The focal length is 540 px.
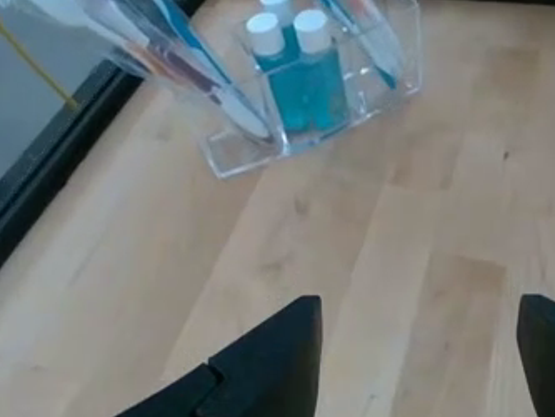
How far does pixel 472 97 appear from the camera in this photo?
16.35 inches

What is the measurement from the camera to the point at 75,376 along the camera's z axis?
0.35 meters

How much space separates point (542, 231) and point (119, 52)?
0.927ft

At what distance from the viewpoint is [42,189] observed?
1.488ft

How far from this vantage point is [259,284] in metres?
0.36

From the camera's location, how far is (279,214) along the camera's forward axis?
1.288ft

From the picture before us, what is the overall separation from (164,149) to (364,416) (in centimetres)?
27.4

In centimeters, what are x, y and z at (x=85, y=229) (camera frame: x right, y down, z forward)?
(-14.0, 1.6, 42.9)

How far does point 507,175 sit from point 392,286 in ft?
0.39

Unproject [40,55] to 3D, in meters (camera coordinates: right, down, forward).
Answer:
(-0.916, -0.600, 2.309)

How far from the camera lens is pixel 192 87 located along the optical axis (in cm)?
35.8

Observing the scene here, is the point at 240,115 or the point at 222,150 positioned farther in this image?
the point at 222,150

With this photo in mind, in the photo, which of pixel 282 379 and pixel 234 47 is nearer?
pixel 282 379

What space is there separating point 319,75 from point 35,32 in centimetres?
236.5

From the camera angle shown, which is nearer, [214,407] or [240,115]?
[214,407]

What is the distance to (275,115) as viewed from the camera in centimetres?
40.5

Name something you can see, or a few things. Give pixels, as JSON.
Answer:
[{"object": "clear tumbler", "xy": [314, 80]}]

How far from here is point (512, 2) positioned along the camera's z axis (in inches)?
18.72
